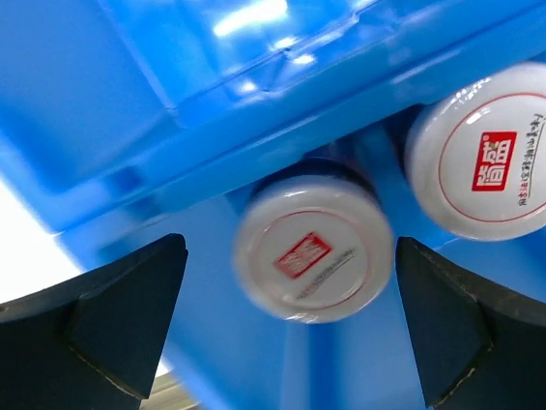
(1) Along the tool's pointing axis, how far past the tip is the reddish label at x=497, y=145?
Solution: I'd say 11 millimetres.
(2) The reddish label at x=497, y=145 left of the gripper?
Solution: no
